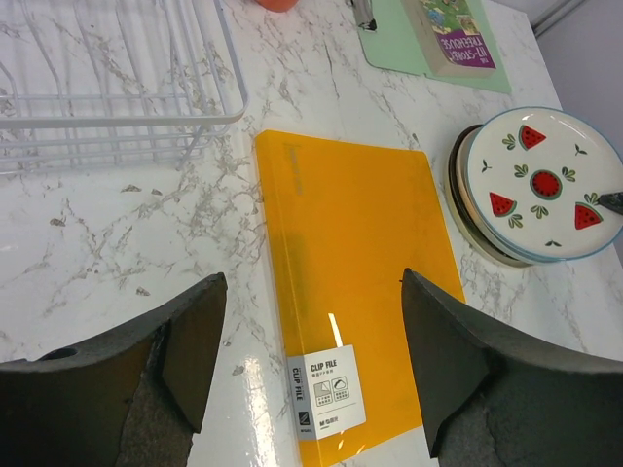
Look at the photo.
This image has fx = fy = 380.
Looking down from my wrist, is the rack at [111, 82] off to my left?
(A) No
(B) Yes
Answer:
(B)
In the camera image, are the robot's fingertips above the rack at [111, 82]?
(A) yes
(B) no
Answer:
(B)
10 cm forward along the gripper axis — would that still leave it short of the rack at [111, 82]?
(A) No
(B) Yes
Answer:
(B)
